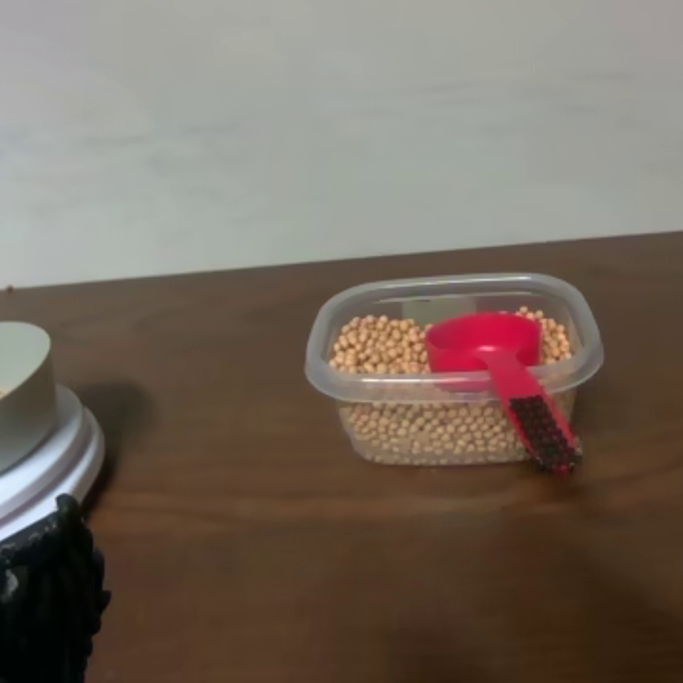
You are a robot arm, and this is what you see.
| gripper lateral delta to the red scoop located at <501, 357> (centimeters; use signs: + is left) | -5.5 |
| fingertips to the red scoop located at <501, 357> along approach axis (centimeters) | 20.6 |
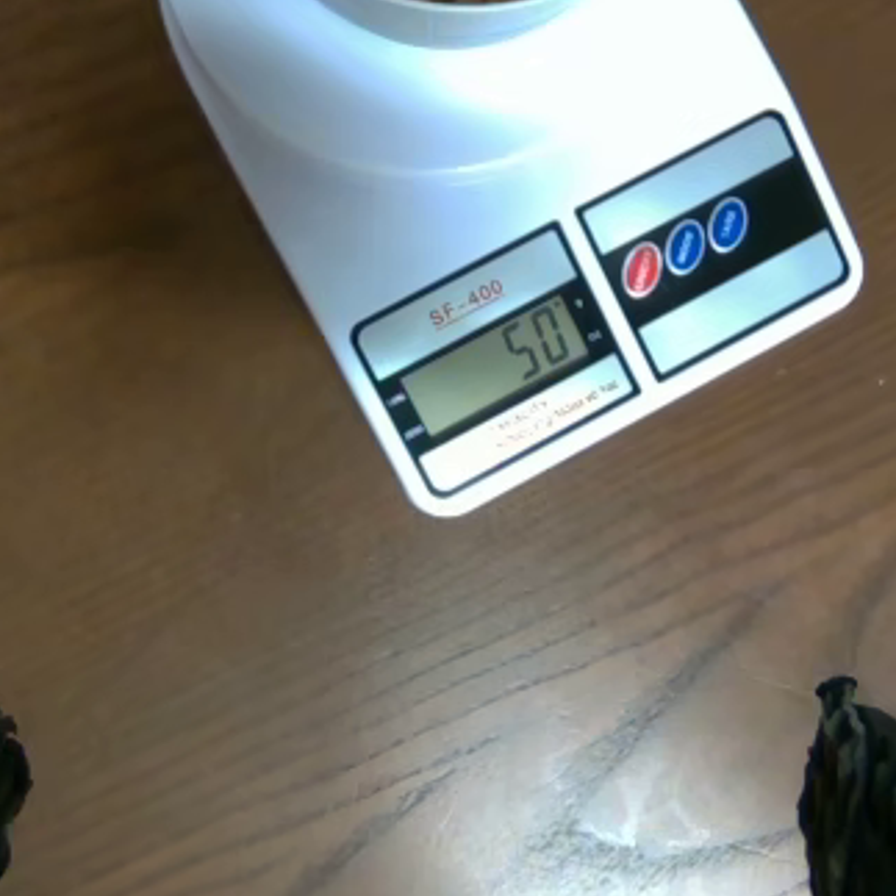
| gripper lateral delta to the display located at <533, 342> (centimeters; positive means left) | -3.3 |
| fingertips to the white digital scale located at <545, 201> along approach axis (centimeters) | 18.7 |
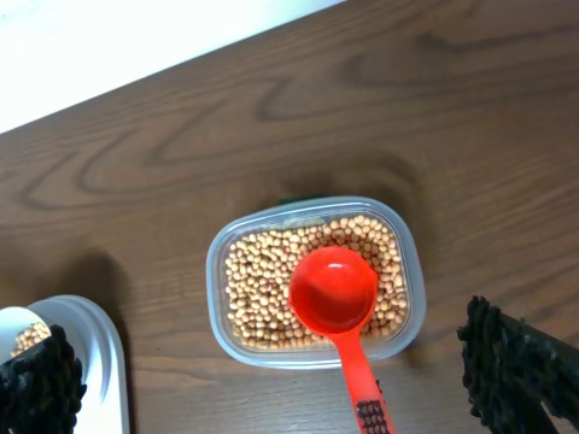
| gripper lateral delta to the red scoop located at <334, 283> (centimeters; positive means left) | -5.8 |
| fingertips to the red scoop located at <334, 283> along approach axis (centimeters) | 18.0 |
